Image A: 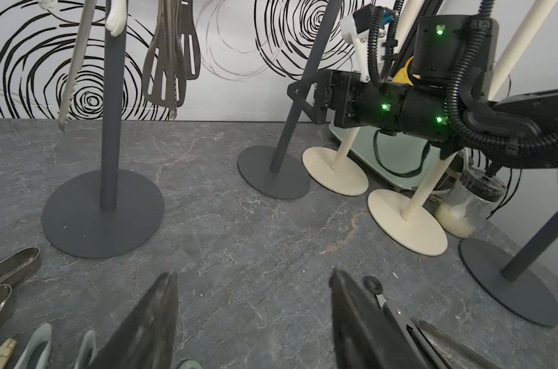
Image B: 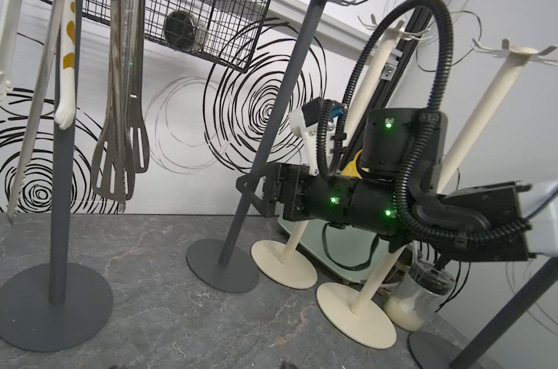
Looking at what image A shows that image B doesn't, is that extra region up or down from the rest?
down
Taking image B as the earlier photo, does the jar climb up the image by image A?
yes
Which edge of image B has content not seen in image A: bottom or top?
top
